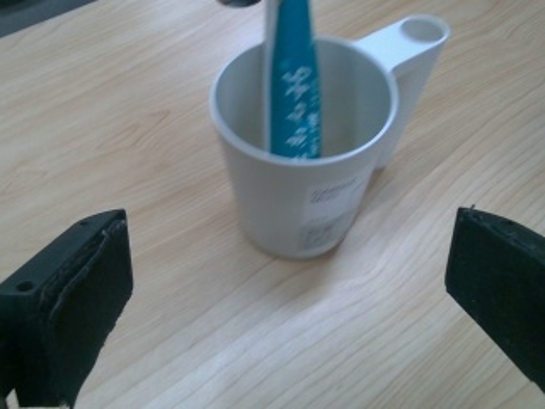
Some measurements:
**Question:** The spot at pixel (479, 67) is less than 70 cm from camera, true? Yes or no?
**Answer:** yes

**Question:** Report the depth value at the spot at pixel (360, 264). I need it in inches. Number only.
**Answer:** 8.5

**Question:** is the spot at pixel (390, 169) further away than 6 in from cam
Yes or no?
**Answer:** yes

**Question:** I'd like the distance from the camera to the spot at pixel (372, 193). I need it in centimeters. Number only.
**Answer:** 24.1

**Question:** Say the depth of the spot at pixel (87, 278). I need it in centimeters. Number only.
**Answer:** 7.1

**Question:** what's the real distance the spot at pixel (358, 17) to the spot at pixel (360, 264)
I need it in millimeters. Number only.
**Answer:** 243

